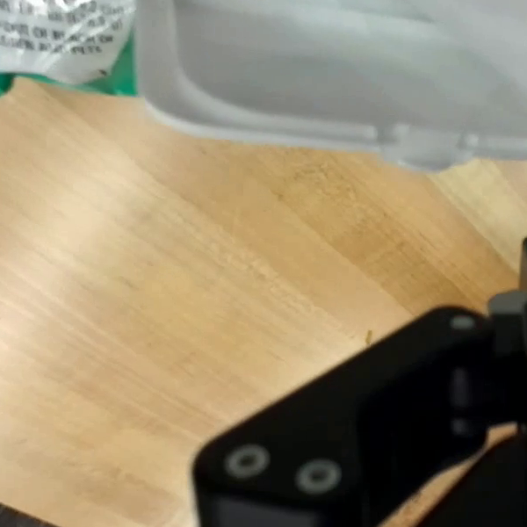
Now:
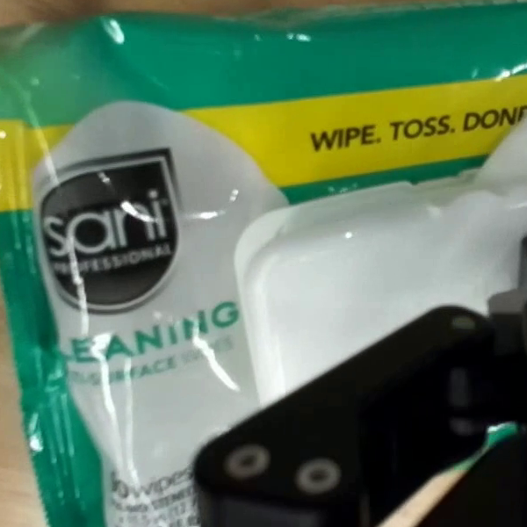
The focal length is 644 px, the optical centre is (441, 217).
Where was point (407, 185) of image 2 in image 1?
out of view
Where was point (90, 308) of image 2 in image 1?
out of view
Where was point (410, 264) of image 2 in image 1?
out of view
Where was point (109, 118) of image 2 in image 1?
out of view
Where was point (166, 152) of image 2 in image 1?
out of view
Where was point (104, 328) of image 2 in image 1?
out of view
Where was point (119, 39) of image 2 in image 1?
out of view
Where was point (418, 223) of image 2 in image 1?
out of view
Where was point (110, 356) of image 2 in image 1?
out of view
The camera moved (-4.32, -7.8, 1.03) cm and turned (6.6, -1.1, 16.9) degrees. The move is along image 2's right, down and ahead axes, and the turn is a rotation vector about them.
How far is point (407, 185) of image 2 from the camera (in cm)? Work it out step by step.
In image 1: out of view, so can't triangulate
Estimated depth ≈ 16.7 cm
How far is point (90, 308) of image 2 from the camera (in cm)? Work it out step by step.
In image 1: out of view, so can't triangulate
Estimated depth ≈ 14.2 cm
